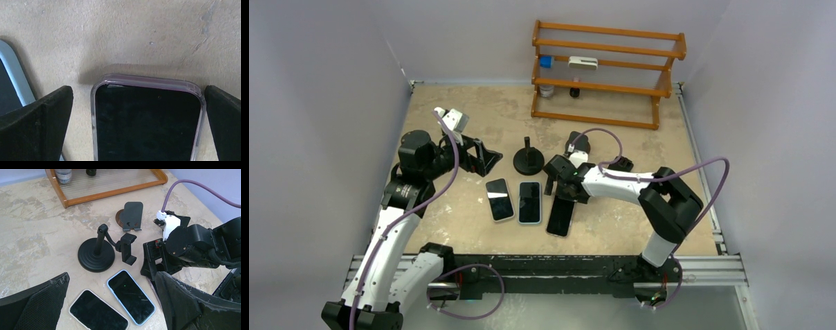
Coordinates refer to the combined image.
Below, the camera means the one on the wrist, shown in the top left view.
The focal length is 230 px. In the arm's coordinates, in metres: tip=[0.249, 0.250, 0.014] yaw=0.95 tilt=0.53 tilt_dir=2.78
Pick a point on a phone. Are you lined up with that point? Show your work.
Phone: at (147, 139)
Spot straight below the gripper: (138, 90)
Offset right in the picture: about 0.007 m
Offset up in the picture: about -0.039 m
Picture right, in the arm's axes = (cos(yaw), sin(yaw)) = (cos(0.95), sin(0.95)) = (0.582, 0.813)
Picture up, in the arm's axes = (-sin(yaw), cos(yaw)) = (-0.813, 0.582)
Move = offset right * picture right + offset up * picture up = 0.007 * (0.582, 0.813) + (-0.039) * (-0.813, 0.582) = (0.036, -0.017) m
Goal = tip + move = (0.249, 0.250) + (0.036, -0.017) = (0.285, 0.233) m
Length of the move = sqrt(0.036^2 + (-0.017)^2) = 0.040 m
Lined up (within 0.02 m)? 0.040 >= 0.02, so no
